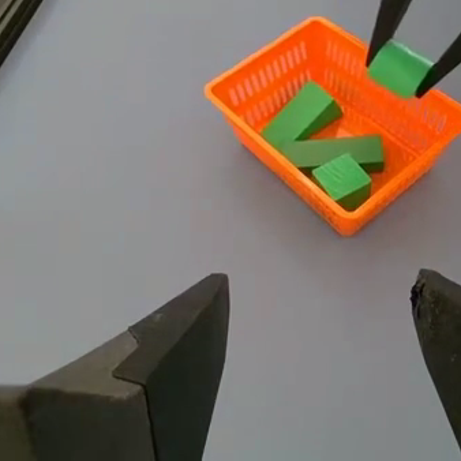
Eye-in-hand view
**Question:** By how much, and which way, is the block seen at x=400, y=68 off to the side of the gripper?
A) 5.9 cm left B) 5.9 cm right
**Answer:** B)

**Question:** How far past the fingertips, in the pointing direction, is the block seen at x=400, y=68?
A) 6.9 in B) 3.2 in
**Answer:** A)

